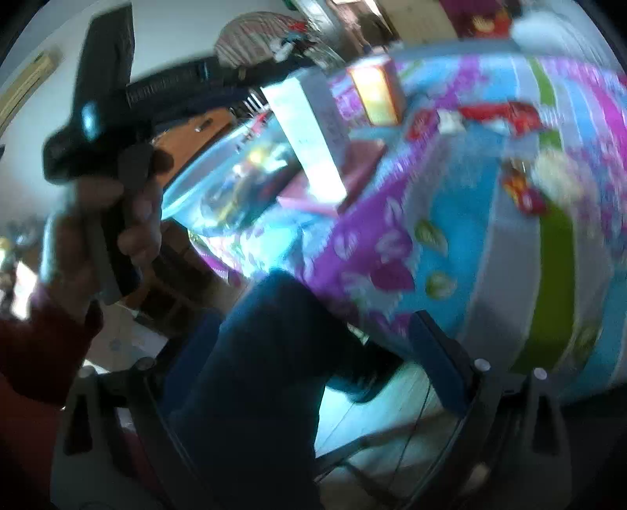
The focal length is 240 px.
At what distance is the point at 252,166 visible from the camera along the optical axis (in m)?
0.44

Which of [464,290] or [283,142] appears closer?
[464,290]

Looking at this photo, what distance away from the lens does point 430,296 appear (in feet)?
0.68

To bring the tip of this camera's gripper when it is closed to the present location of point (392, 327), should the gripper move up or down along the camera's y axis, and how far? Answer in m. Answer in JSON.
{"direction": "down", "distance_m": 0.041}

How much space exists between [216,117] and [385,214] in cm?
129.7

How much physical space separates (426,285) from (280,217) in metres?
0.24

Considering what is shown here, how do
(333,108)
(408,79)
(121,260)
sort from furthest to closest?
(408,79)
(333,108)
(121,260)

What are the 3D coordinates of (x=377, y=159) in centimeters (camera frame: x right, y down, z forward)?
(10.9, -14.2, 35.5)

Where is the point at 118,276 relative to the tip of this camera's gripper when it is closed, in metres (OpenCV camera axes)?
(-0.137, -0.017, 0.003)

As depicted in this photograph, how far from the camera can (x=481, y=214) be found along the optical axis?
0.21 m

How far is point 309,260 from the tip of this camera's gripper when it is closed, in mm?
171

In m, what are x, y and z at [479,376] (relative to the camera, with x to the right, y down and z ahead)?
(0.059, 0.044, 0.059)

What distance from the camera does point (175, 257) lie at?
50.22 inches

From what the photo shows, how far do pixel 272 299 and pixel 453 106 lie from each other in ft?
1.62

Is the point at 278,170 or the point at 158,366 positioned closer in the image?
the point at 158,366

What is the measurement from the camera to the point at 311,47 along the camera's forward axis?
5.517ft

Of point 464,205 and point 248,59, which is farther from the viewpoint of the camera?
point 248,59

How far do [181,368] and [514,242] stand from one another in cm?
27.1

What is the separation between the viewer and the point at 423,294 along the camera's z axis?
0.694ft

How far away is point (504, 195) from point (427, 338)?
0.788 ft

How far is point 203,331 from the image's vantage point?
9.2 centimetres

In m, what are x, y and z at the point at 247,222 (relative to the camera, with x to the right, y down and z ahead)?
(-0.107, -0.046, 0.409)

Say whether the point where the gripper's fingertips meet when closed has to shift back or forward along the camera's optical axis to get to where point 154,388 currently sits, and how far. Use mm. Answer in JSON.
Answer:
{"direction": "back", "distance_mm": 70}

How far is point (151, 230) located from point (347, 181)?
0.888ft

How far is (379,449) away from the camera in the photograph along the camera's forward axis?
0.47 metres

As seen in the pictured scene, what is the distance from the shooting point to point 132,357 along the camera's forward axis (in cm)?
58.3

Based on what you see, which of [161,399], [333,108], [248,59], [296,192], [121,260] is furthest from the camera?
[248,59]
